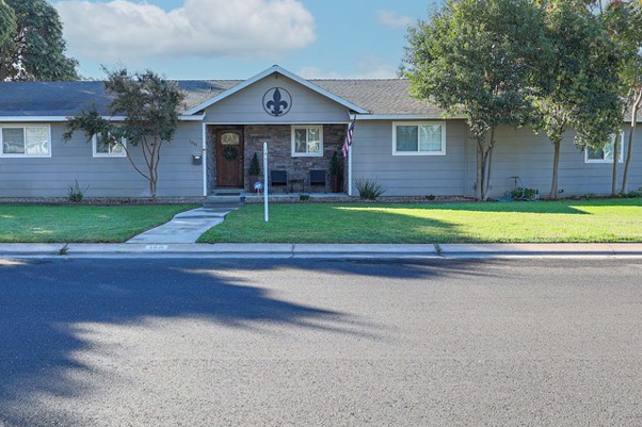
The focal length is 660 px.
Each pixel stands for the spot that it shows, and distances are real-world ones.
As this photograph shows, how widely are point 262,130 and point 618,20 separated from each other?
11840 millimetres

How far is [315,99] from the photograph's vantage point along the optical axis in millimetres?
21268

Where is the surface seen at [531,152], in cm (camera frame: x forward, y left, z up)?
(2256, -701, 204)

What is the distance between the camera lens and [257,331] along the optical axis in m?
6.23

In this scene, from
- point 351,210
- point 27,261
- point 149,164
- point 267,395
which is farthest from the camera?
point 149,164

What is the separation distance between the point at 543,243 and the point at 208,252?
5810mm

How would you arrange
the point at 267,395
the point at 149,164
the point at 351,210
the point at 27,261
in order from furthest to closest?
the point at 149,164
the point at 351,210
the point at 27,261
the point at 267,395

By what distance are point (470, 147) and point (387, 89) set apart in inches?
154

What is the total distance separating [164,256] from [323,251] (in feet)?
8.61

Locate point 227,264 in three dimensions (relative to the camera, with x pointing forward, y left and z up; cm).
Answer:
(992, 141, -77)

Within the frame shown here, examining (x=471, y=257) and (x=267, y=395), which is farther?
(x=471, y=257)

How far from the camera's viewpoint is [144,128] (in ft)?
60.8

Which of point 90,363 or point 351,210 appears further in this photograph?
point 351,210

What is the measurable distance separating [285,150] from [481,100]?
746 cm

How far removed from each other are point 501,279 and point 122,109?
13.1m

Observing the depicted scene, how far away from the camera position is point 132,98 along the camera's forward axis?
18276mm

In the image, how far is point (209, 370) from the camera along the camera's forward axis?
510 centimetres

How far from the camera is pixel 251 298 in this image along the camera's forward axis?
760 centimetres

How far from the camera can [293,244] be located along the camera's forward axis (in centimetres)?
1157

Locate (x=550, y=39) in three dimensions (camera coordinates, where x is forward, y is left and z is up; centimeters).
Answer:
(1887, -641, 488)

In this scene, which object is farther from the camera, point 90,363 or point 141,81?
point 141,81

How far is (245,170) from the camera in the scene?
23980 millimetres

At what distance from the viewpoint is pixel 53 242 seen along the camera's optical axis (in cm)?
1171
